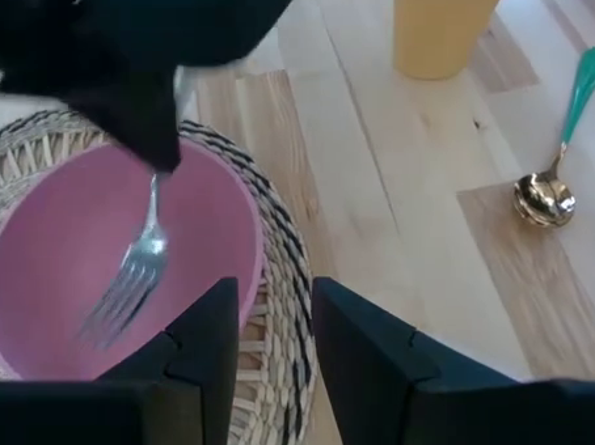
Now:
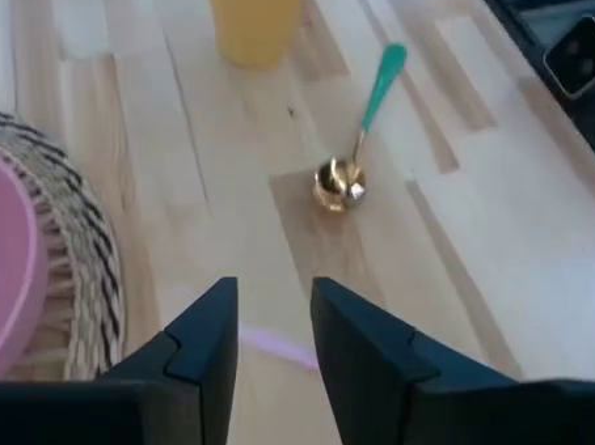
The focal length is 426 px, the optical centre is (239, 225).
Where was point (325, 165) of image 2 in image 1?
[524, 180]
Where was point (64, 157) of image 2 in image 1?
[251, 162]
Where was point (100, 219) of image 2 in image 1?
[289, 221]
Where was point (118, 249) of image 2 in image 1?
[307, 252]
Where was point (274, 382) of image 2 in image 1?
hidden
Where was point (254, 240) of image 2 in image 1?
[446, 254]
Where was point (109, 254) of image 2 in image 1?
[299, 255]
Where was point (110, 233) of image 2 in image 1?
[300, 236]
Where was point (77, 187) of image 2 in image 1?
[265, 190]
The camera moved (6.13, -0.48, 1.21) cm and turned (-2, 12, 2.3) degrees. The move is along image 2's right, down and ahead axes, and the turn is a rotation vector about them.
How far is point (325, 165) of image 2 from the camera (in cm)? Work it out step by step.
In image 1: (524, 180)
Lens distortion: small
With the camera's turn undone = (524, 180) rotated by (2, -12, -2.3) degrees = (408, 162)
Parallax in x = 408 - 325 = 83 px
Pixels from centre = 408 - 239 = 169 px
Depth = (focal length × move right - pixels from centre × move ahead) / parallax = (426 × 6.13 - 169 × 1.21) / 83 = (2611.38 - 204.49) / 83 = 2406.89 / 83 = 29.0 cm
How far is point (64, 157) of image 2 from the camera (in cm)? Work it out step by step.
In image 1: (251, 162)
Lens distortion: small
With the camera's turn undone = (251, 162) rotated by (2, -12, -2.3) degrees = (158, 147)
Parallax in x = 158 - 64 = 94 px
Pixels from centre = 158 - 239 = -81 px
Depth = (focal length × move right - pixels from centre × move ahead) / parallax = (426 × 6.13 - (-81) × 1.21) / 94 = (2611.38 - (-98.01)) / 94 = 2709.39 / 94 = 28.8 cm
